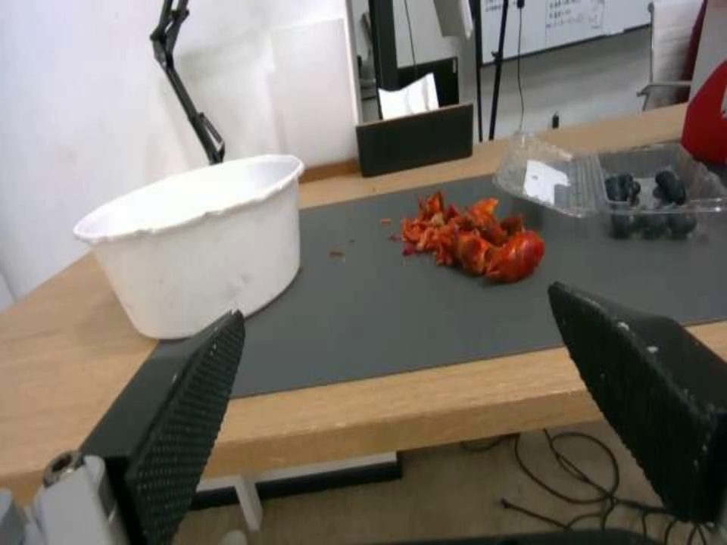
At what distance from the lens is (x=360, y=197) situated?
0.624 m

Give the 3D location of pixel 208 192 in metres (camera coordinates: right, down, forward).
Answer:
(-0.206, -0.083, 0.485)

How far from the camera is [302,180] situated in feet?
2.585

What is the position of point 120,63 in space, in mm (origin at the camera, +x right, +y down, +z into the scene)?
(-508, -333, 754)

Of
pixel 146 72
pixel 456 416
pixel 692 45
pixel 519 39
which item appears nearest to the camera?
pixel 456 416

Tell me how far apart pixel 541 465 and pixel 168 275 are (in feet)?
3.680

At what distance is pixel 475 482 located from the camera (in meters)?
1.079

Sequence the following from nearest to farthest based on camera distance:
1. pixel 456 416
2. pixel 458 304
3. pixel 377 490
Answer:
1. pixel 456 416
2. pixel 458 304
3. pixel 377 490

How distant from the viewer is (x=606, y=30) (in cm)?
229.0

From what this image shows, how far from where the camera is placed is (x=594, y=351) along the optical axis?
0.314ft

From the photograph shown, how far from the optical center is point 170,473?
0.078 m

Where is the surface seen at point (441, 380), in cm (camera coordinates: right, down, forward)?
(5.3, 5.4, 25.3)

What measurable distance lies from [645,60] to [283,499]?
306.3 cm

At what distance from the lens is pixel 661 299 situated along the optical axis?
0.277m

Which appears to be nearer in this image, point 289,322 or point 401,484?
point 289,322

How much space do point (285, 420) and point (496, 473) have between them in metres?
1.022

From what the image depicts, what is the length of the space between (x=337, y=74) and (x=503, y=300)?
562 millimetres

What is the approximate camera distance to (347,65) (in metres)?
0.737

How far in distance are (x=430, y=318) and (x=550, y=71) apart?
2.787m

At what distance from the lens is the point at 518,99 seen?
2.617m

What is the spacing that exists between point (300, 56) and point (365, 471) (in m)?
0.891

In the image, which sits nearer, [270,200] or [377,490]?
[270,200]

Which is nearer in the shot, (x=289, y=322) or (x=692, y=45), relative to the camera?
(x=289, y=322)
